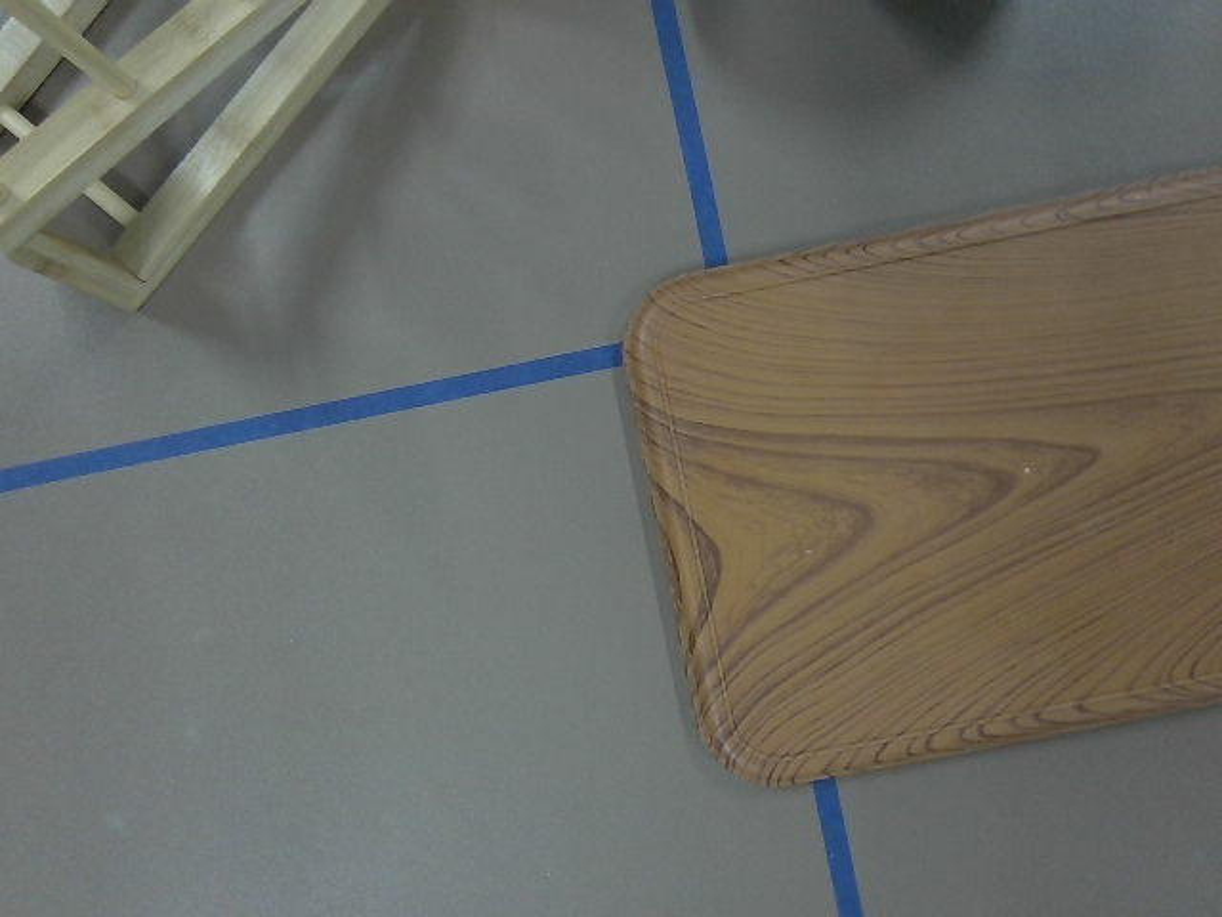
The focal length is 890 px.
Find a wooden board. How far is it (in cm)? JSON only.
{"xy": [955, 497], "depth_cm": 35.6}
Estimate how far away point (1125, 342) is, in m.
0.357
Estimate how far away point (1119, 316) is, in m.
0.358
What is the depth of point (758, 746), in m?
0.358
